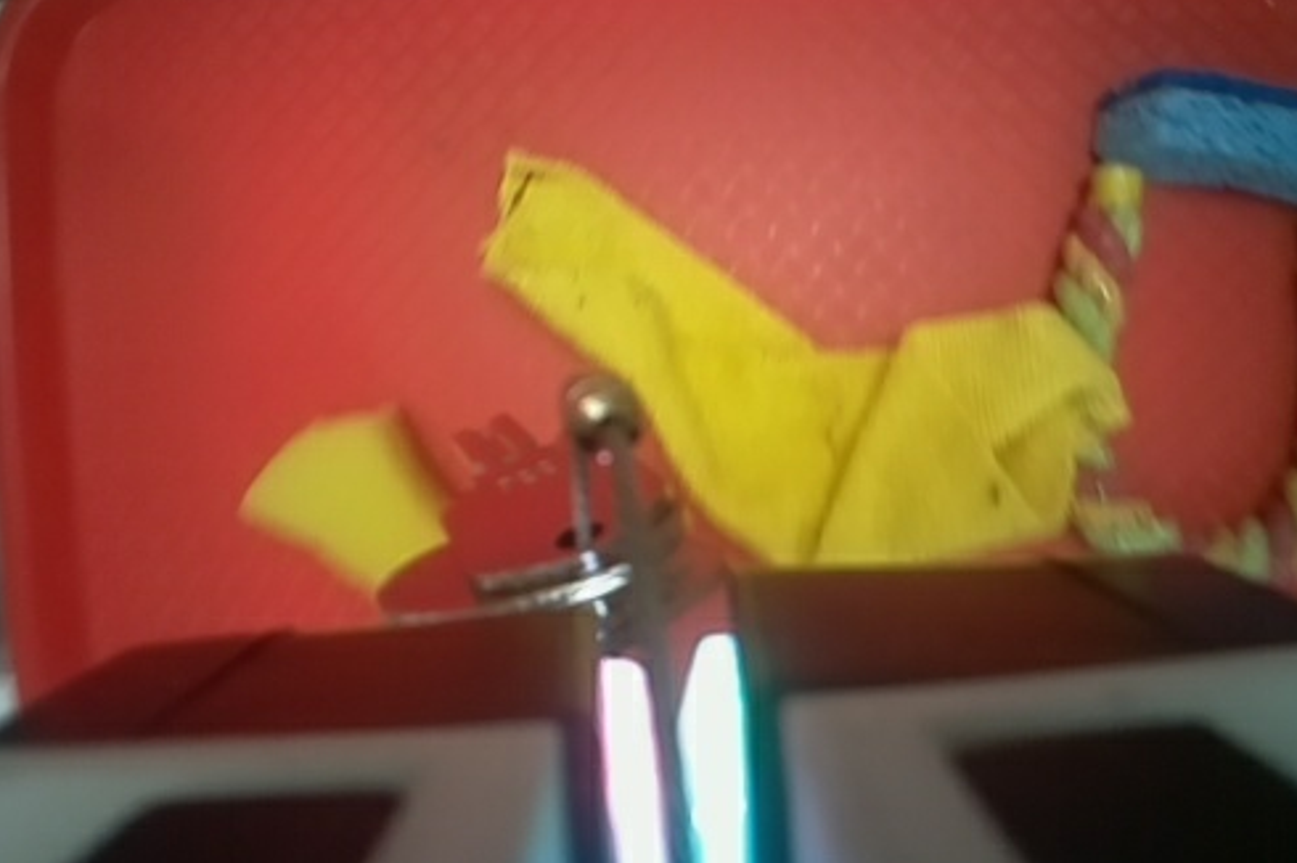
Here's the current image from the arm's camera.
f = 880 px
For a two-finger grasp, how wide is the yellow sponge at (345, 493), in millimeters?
39 mm
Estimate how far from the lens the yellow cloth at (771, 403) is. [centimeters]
22.3 cm
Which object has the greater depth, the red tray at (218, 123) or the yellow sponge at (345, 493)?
the red tray
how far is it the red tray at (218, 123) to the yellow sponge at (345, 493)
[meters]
0.123 m
